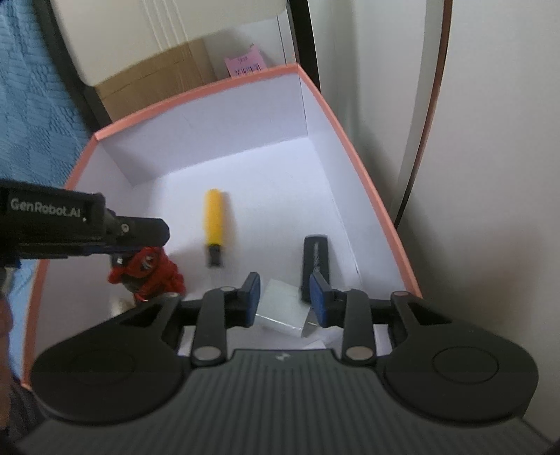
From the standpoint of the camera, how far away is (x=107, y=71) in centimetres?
25.2

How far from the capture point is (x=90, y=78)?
0.819ft

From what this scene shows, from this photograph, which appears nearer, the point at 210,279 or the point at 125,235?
the point at 125,235

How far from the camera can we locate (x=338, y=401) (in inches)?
1.60

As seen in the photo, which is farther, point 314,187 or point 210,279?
point 314,187

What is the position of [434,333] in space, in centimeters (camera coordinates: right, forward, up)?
(4.2, 5.8, -3.3)

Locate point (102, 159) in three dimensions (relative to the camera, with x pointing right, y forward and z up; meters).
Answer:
(-0.261, 0.303, 0.081)

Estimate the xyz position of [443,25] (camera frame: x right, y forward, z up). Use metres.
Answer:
(0.127, 0.133, 0.151)

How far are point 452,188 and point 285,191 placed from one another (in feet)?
0.627

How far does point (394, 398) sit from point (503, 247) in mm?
190

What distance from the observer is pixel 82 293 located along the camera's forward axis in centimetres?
21.7

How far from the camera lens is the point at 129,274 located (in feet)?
0.637

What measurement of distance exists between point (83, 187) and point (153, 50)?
19.6 centimetres

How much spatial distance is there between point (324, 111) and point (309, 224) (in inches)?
4.75

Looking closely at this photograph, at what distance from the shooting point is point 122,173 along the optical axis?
0.352 metres

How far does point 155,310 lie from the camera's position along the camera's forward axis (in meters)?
0.077

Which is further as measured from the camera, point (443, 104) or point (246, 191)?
point (246, 191)

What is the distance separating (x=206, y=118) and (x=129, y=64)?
137 millimetres

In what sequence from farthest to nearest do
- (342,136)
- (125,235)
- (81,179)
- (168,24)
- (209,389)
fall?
(81,179) > (168,24) > (342,136) > (125,235) > (209,389)

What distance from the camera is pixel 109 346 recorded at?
0.050 metres

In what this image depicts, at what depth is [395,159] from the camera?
0.964 feet

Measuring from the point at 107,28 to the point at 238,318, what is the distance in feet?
1.198

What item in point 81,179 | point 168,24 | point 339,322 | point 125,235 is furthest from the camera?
point 81,179
